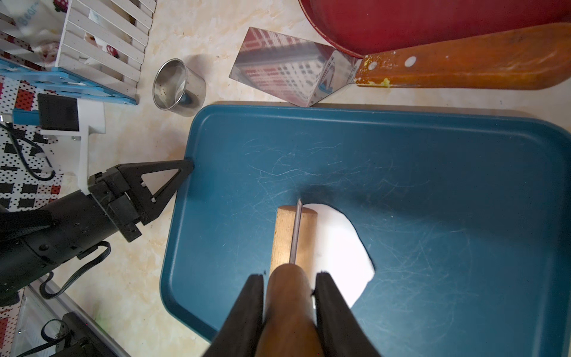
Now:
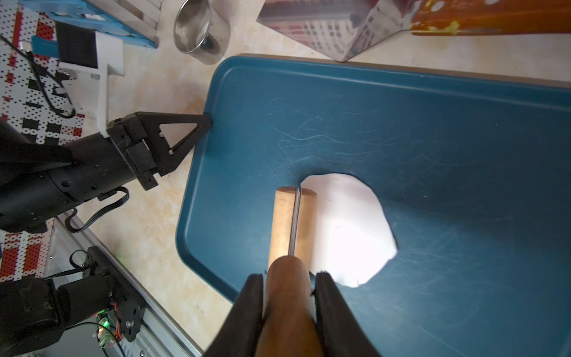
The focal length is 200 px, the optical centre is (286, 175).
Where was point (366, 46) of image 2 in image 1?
[325, 94]
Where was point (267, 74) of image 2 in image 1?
[242, 120]
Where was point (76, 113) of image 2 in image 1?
[55, 175]
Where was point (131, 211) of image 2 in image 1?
[112, 268]
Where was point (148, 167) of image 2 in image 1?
[131, 218]
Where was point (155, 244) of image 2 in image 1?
[139, 298]
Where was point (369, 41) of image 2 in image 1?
[327, 88]
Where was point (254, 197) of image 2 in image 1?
[238, 236]
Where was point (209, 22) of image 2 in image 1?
[185, 80]
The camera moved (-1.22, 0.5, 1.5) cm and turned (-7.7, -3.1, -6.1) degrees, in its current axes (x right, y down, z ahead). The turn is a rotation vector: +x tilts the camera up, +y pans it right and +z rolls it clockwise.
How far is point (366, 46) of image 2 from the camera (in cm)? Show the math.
In image 1: (325, 94)
Lens distortion: small, but non-square pixels can throw off triangulation
Estimated depth ≈ 19.4 cm
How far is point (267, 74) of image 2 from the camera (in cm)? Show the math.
In image 1: (242, 120)
Lens distortion: small, but non-square pixels can throw off triangulation
Estimated depth ≈ 23.6 cm
